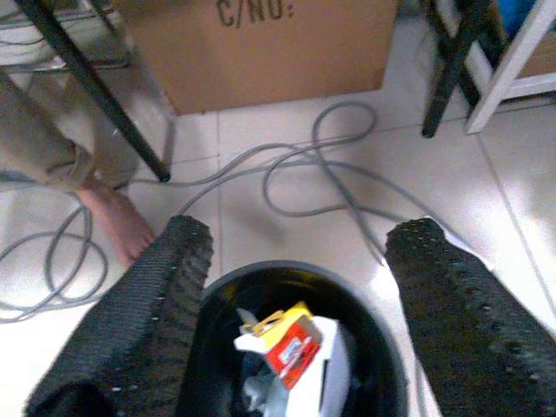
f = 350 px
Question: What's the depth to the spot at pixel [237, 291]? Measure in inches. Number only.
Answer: 16.7

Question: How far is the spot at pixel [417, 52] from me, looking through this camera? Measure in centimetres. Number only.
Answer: 83.9

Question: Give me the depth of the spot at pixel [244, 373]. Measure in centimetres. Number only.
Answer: 56.4

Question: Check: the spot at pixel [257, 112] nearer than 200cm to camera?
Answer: Yes.

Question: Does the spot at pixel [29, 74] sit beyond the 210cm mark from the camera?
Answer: No.

